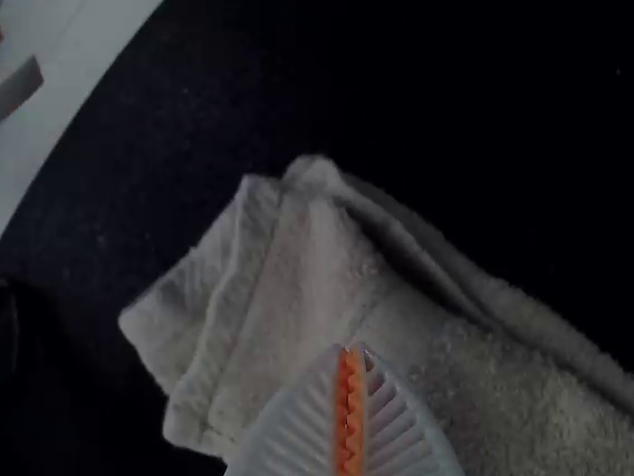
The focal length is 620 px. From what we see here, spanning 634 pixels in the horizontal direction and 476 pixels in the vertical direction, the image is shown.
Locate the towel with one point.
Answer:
[309, 282]

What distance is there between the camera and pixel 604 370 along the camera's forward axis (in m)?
0.172

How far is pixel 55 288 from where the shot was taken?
0.377m

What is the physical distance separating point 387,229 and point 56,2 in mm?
510

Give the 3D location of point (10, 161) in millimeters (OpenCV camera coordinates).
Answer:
(-287, -74, 503)

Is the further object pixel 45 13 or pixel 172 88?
pixel 45 13

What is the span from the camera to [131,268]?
0.331 metres

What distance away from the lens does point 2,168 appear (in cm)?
51.4

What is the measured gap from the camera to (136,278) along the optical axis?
1.067 ft

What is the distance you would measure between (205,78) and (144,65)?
0.259 ft

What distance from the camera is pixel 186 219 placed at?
12.43 inches

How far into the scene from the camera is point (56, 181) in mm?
421

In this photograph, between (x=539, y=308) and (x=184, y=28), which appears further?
(x=184, y=28)

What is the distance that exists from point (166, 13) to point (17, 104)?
0.235 metres

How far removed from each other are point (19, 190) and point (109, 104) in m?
0.132

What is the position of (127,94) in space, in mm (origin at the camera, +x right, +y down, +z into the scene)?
(-131, -100, 397)

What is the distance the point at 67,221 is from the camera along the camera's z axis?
392 millimetres

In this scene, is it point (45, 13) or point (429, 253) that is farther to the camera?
point (45, 13)
